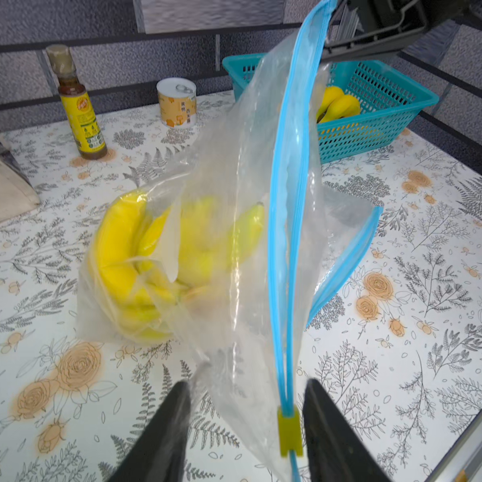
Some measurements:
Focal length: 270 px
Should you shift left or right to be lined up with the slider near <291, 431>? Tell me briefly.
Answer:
Relative to the end effector, the slider near <291, 431> falls on the right.
